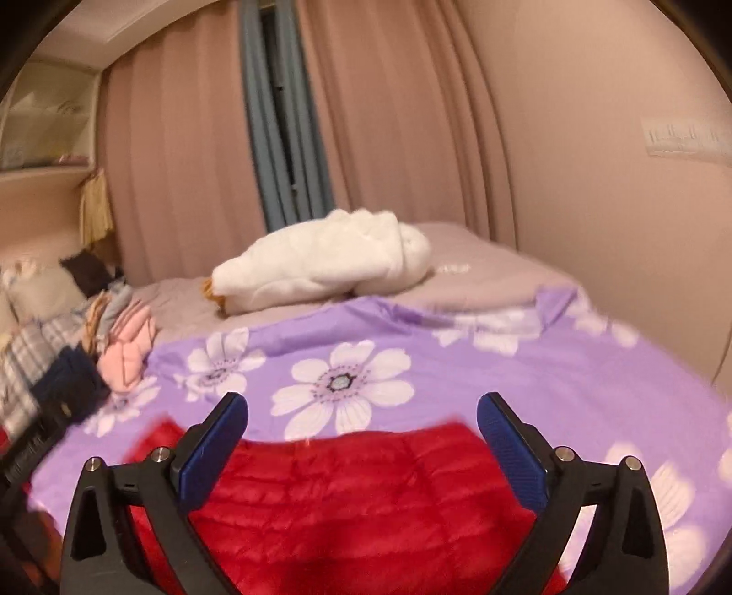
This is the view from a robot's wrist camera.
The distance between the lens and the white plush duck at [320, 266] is 623 millimetres.
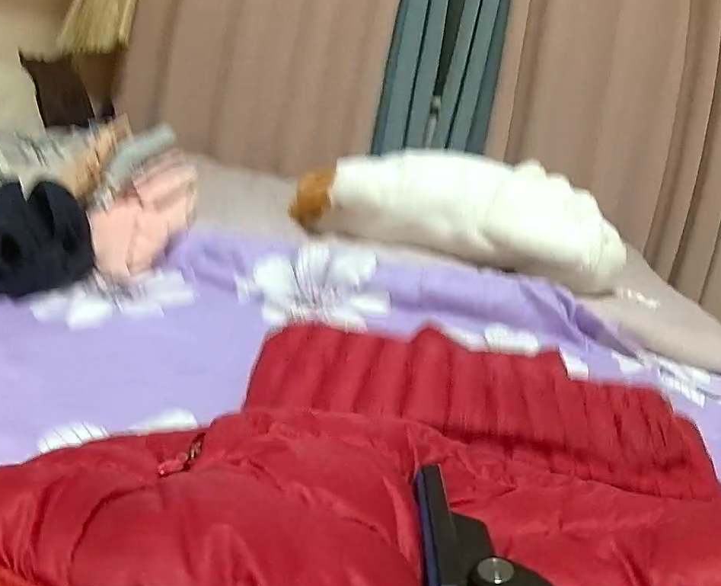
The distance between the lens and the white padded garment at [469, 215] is 753 millimetres.
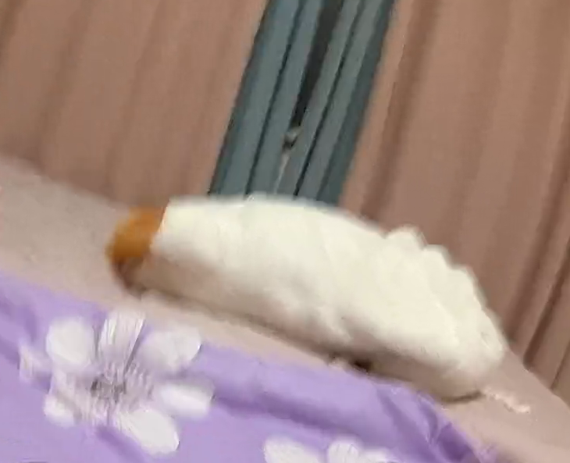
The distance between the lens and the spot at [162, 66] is 1361 millimetres.
